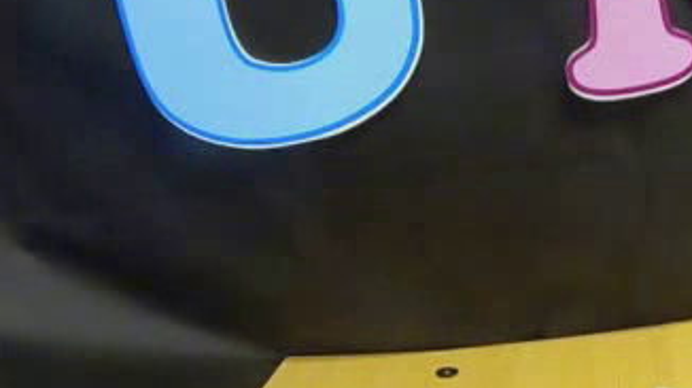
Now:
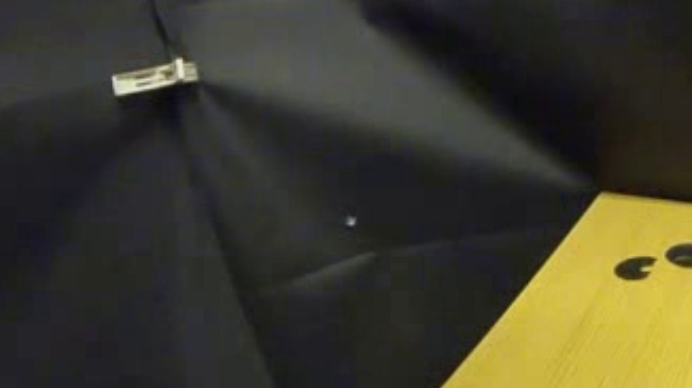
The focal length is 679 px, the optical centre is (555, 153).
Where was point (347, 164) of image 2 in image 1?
[44, 378]
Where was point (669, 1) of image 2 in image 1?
[241, 194]
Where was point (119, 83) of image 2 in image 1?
out of view
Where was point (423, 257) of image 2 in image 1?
out of view
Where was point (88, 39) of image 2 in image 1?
out of view
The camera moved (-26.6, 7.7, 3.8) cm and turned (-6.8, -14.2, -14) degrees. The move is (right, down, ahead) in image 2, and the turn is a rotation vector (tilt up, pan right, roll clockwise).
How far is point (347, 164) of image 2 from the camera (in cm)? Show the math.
Same point in image 1: (44, 378)
Lens distortion: too large to triangulate
Depth ≈ 74.3 cm
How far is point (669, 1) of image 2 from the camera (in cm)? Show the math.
Same point in image 1: (241, 194)
Lens distortion: too large to triangulate
Depth ≈ 66.0 cm
